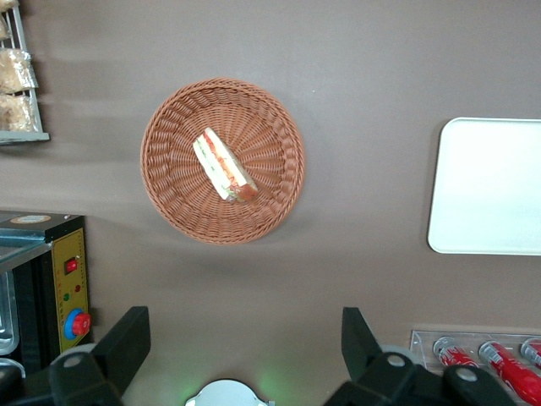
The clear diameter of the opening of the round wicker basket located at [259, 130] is 274 millimeters.
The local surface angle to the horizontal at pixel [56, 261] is 88°.
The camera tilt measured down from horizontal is 79°.
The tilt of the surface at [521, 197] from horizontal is 0°.
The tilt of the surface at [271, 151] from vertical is 88°.
